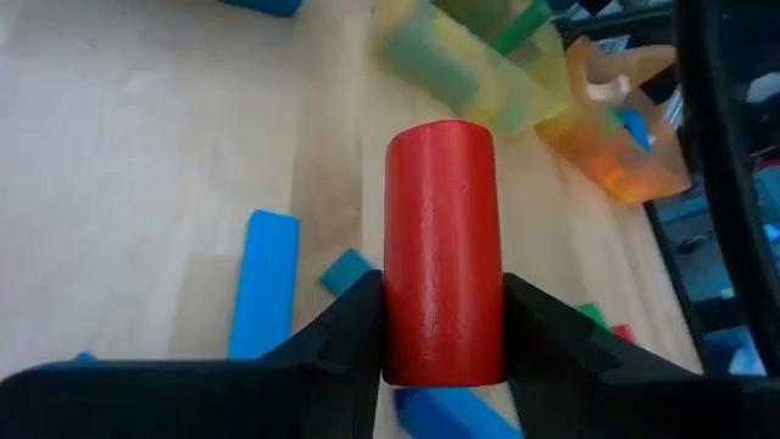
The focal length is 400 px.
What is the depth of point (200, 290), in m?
0.182
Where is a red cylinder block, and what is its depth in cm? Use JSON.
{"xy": [441, 232], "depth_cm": 8.8}
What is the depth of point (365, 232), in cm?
24.7
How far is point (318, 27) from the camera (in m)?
0.298
